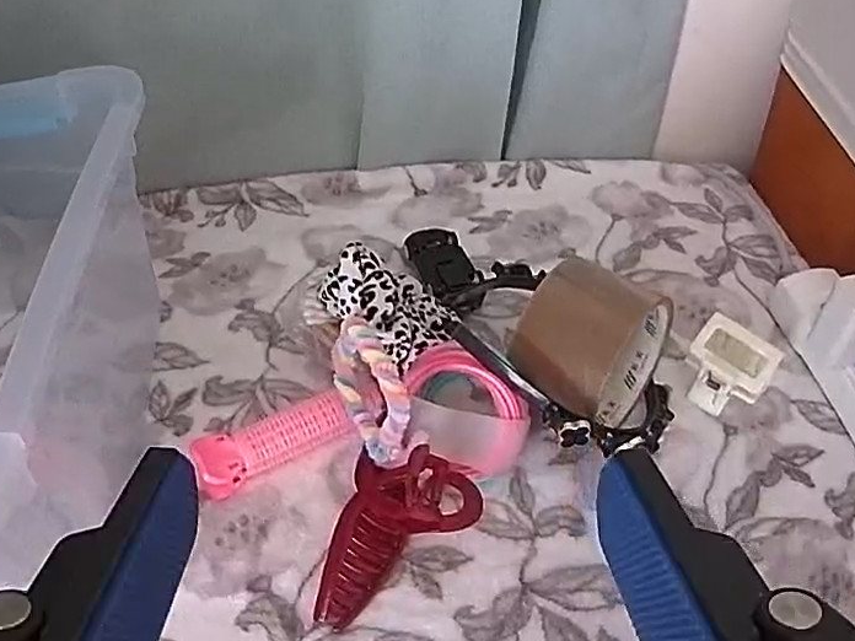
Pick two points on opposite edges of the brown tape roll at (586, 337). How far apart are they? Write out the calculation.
Real size ≈ 6.9 cm
Opposite edges: (559, 408), (622, 279)
Apparent size = sqrt((622 - 559)^2 + (408 - 279)^2) = 144 px
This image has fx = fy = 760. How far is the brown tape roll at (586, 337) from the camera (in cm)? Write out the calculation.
Distance from the camera = focal length * real size / apparent size = 760 * 6.9 / 144 = 36.4 cm
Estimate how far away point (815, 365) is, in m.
0.40
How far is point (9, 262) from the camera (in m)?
0.47
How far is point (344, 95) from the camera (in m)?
0.51
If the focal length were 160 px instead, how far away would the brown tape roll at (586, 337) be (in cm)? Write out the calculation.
Distance from the camera = focal length * real size / apparent size = 160 * 6.9 / 144 = 7.7 cm
